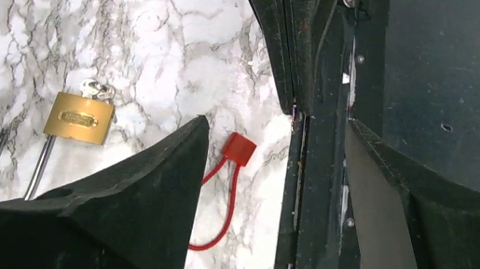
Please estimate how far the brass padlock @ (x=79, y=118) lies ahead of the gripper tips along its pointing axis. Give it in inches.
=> 5.3 inches.
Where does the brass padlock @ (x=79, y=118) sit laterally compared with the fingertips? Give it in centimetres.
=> Left by 21.6 centimetres.
